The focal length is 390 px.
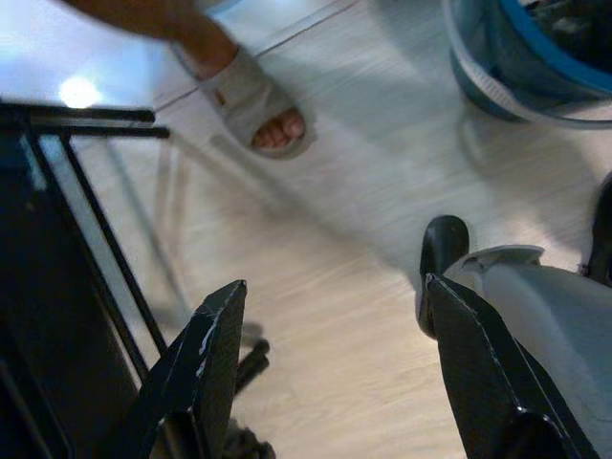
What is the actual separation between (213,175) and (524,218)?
48.3cm

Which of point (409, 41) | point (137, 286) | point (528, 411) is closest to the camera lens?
point (528, 411)

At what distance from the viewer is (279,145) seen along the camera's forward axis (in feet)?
1.98

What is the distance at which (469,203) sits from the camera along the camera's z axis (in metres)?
0.57

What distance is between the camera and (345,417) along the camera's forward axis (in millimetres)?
642

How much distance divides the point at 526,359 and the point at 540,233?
0.56m

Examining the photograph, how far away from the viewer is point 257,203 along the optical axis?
2.089ft

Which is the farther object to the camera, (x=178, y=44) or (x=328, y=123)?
(x=328, y=123)

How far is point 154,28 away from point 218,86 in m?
0.12

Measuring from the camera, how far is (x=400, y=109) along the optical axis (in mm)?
580

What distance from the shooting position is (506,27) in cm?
35.0

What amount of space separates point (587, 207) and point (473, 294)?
0.57 meters

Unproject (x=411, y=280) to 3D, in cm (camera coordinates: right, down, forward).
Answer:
(15.7, 8.0, 60.1)

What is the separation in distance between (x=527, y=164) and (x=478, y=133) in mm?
81

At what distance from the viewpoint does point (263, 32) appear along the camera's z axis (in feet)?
2.00

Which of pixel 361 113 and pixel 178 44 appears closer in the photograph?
pixel 178 44

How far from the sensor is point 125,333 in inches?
19.26

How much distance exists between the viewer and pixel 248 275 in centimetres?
65.0

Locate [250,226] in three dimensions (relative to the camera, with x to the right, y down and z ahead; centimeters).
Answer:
(-9.8, -0.5, 64.3)

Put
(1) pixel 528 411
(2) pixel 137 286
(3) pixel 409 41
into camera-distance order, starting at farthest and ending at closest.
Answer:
(3) pixel 409 41, (2) pixel 137 286, (1) pixel 528 411

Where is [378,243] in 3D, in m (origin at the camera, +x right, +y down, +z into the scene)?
(0.106, 0.022, 0.606)

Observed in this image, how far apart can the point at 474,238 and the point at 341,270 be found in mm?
205

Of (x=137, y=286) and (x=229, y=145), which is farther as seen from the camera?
(x=229, y=145)
